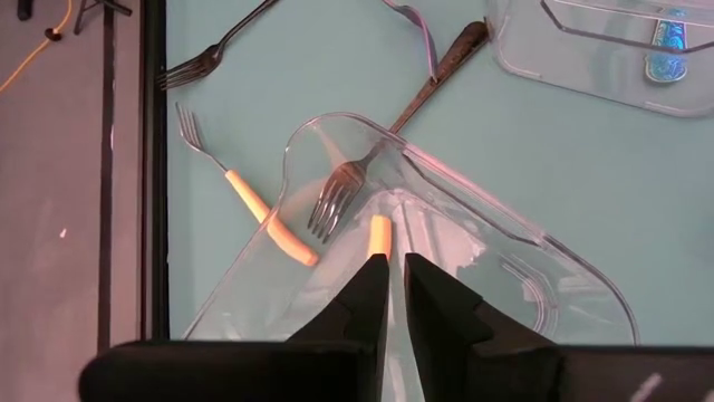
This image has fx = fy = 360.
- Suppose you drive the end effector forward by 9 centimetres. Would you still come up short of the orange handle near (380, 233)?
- yes
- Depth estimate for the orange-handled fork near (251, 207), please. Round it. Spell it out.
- twenty-nine centimetres
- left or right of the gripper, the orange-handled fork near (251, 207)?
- left
